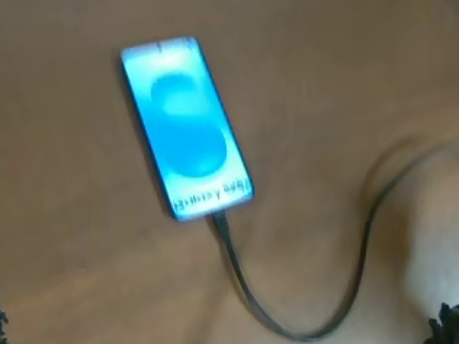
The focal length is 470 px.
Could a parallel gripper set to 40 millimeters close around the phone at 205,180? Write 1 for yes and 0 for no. 0
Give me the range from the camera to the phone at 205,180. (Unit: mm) 400 millimeters
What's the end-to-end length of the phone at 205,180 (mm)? 160 millimeters
